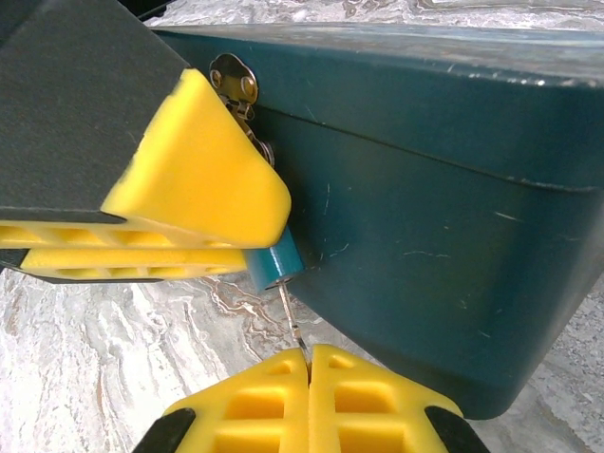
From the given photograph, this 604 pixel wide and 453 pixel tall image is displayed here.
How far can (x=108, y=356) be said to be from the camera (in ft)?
0.658

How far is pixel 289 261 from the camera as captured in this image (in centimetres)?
9.4

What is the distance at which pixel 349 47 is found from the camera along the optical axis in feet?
0.225

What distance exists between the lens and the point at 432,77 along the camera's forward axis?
5.7 cm

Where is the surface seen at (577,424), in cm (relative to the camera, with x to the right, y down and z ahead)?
(10.2, 7.3, 13.5)

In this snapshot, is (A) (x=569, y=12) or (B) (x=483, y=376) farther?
(A) (x=569, y=12)

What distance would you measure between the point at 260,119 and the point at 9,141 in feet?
0.174

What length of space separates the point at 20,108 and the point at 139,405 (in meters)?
0.160

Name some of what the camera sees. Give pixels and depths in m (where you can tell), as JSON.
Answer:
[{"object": "hasp", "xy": [232, 79], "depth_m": 0.096}, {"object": "box", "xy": [426, 235], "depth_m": 0.070}, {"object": "key", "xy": [292, 321]}, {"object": "padlock", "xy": [274, 265], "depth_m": 0.094}]

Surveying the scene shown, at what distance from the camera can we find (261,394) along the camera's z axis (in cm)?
7.2

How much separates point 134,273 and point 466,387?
9.2 cm

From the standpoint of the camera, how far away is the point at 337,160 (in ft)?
0.271

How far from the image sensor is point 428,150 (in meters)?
0.064

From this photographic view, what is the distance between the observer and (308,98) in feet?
0.260

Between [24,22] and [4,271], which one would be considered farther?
[4,271]

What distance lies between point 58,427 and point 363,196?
0.657ft

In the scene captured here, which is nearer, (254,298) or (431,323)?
(431,323)

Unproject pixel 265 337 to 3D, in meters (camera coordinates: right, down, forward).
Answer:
(-0.018, 0.055, 0.185)
